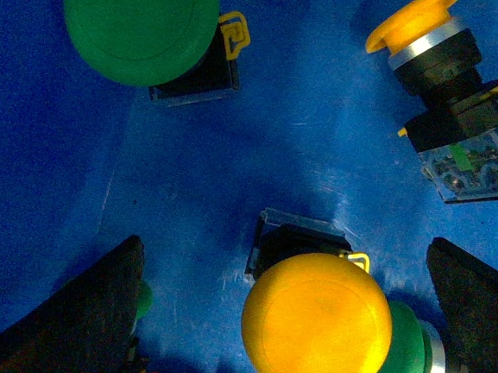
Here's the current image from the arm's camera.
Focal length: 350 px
In the gripper's own coordinates, how far up or down is the green-capped switch at pixel (141, 19) from its approach axis?
a) 5.9 cm down
b) 5.9 cm up
Answer: b)
What forward advance puts the fingertips level with the green-capped switch at pixel (141, 19)? Give it in cm.
Answer: 1.6 cm
From the wrist camera view, is the green-capped switch at pixel (141, 19) on the gripper's left side?
a) No
b) Yes
Answer: b)
My fingers vs the yellow button at pixel (316, 320): how far apart, left to right? Give it in cm.
Answer: 0.7 cm to the right
